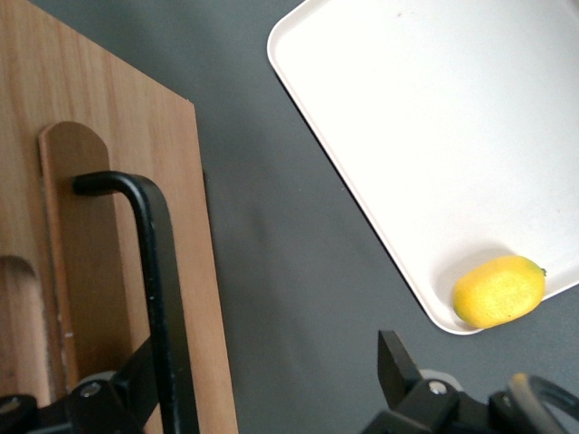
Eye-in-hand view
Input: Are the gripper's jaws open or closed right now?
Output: The gripper is open, with its two black jaws spread wide apart.
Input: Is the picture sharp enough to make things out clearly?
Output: Yes, fairly sharp and evenly lit
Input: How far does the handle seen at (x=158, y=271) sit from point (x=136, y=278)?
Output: The distance is about 6.5 centimetres.
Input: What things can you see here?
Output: A lemon, a white tray, a wooden piece with a black handle, a grey surface and black gripper jaws
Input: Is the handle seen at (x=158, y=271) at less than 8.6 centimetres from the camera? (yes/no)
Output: no
